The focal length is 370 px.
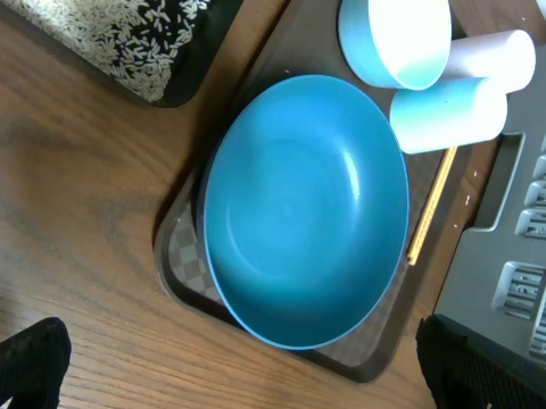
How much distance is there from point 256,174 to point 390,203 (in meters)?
0.129

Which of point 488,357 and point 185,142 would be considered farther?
point 185,142

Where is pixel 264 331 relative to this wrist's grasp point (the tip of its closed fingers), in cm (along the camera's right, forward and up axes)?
(0.2, 17.4, -5.9)

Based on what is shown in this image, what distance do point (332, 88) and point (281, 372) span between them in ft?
0.807

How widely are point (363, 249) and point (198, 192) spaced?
16.4 centimetres

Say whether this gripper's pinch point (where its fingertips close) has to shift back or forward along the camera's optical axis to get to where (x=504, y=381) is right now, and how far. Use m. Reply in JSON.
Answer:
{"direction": "back", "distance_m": 0.026}

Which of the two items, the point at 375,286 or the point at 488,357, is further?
the point at 375,286

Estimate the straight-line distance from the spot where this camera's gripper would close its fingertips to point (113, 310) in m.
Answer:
0.178

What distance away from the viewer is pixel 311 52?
1.064ft

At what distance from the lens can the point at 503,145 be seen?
532 millimetres

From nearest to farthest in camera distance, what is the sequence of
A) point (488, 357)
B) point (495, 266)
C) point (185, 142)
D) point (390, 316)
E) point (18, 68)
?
1. point (488, 357)
2. point (18, 68)
3. point (185, 142)
4. point (390, 316)
5. point (495, 266)

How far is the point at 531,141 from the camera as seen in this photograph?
0.503m

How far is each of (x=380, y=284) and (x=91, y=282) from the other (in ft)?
0.763

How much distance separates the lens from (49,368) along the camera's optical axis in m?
0.082

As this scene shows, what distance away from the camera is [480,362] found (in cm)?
7.5

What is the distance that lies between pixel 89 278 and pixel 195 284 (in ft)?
0.249

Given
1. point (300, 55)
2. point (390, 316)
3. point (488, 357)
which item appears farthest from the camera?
point (390, 316)

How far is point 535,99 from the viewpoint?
52.7cm

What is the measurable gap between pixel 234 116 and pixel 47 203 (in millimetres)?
144

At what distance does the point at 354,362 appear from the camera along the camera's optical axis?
1.280ft

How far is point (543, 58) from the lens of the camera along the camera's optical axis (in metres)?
0.549

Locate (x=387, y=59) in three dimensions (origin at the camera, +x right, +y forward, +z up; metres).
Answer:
(0.112, 0.375, 0.144)

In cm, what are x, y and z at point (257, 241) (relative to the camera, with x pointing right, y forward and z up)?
(-1.3, 30.1, -3.0)

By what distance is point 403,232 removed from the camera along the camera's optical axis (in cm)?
33.5

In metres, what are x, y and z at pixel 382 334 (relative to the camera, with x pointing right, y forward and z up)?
(0.119, 0.412, -0.142)

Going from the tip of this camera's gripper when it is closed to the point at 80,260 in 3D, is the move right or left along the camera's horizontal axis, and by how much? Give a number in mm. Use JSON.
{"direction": "left", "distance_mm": 114}

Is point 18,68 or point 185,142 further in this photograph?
point 185,142
